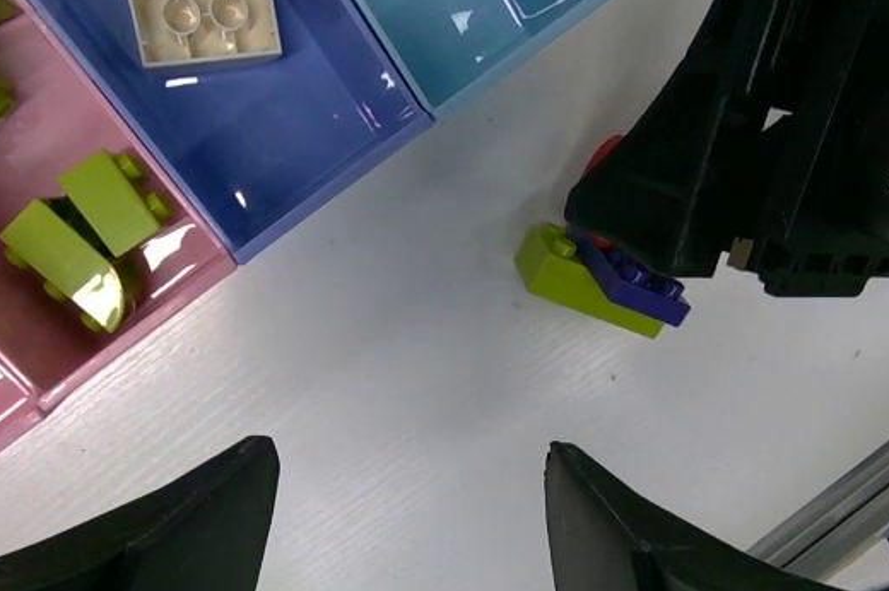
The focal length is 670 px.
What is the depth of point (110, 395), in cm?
27.6
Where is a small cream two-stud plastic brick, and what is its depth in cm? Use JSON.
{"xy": [199, 14], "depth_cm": 22.6}
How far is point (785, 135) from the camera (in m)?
0.187
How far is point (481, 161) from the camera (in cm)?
28.5
